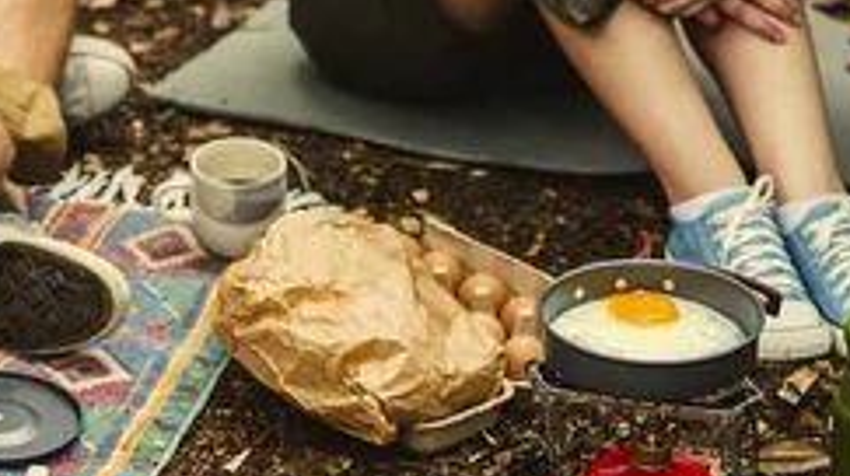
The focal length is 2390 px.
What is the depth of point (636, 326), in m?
3.41
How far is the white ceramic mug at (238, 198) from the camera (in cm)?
408.6
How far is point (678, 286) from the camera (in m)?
3.37
